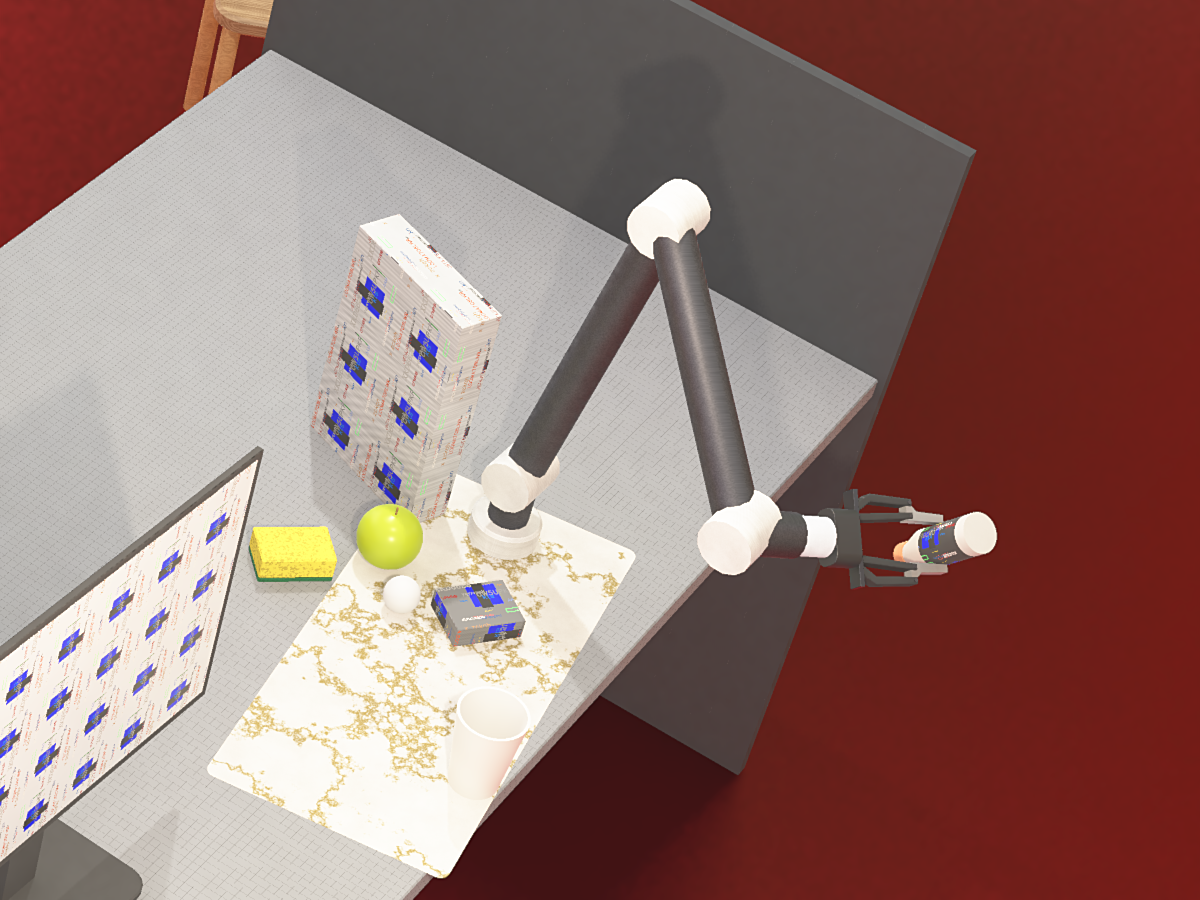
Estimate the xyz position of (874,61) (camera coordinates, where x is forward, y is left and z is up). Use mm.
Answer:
(6795, -489, 691)

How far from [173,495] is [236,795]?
470 mm

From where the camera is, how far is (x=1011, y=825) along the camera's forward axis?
539.4cm

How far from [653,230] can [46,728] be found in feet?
2.885

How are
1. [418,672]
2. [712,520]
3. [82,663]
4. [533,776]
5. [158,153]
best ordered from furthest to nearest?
[533,776] → [158,153] → [418,672] → [712,520] → [82,663]

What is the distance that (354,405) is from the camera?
4465mm

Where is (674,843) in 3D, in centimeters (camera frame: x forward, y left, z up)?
(520.8, -10.2, -53.7)

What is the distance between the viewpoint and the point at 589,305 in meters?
4.856

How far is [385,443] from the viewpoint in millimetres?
4438

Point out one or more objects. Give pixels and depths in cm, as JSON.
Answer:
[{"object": "sponge", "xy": [292, 554], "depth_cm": 432.2}, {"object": "ball", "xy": [401, 594], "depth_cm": 431.3}]

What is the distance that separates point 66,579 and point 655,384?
0.869 m

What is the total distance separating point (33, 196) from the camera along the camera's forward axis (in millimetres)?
5936

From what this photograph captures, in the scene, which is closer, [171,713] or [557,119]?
[171,713]

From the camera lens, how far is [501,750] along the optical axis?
13.409 feet

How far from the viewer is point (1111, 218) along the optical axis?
6.600 meters

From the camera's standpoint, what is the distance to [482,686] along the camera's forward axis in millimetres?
4284

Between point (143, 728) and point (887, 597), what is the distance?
199.7 centimetres

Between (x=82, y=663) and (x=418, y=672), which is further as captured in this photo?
(x=418, y=672)
